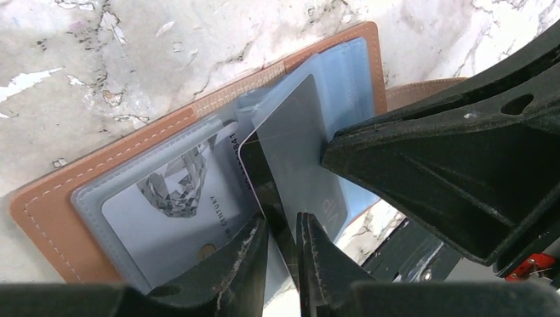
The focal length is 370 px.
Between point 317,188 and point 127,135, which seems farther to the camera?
point 317,188

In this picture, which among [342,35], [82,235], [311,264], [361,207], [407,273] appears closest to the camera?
[311,264]

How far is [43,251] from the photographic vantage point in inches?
4.22

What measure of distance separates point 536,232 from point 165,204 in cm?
12.3

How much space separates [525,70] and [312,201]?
0.097 metres

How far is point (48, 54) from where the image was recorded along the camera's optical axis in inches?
3.92

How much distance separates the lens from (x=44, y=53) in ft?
0.325

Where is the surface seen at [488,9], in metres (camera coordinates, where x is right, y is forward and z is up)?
(0.150, 0.259, 0.107)

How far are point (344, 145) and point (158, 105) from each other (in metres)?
0.074

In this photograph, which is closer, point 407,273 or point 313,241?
point 313,241

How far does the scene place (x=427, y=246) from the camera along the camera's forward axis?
30.2 centimetres

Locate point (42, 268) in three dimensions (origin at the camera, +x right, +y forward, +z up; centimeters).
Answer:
(-7.0, 11.2, -3.3)

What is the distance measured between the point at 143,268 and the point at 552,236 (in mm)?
133

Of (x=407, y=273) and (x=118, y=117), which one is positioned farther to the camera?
(x=407, y=273)

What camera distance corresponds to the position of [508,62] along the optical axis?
0.131 metres

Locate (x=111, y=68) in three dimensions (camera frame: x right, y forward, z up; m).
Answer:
(-0.048, 0.110, 0.026)

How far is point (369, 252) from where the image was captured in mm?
240

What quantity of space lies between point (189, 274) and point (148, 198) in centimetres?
4.0

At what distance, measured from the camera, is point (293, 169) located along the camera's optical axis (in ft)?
0.500

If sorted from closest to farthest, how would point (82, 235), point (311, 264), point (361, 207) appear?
point (311, 264)
point (82, 235)
point (361, 207)

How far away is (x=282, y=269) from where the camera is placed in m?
0.176

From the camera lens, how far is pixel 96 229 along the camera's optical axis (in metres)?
0.110
